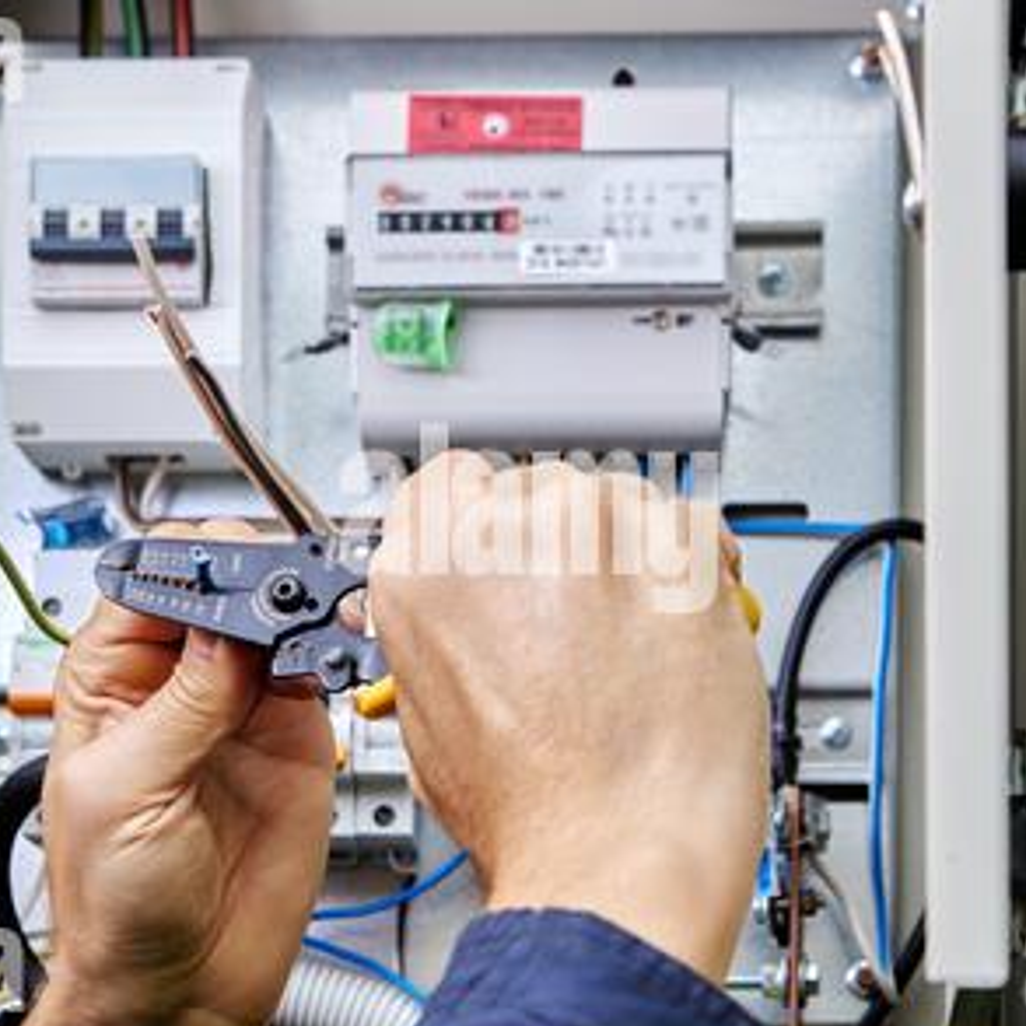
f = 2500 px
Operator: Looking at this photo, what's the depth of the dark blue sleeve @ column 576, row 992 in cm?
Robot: Roughly 58.8 cm.
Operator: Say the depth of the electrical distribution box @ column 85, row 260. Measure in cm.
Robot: Roughly 83.6 cm.
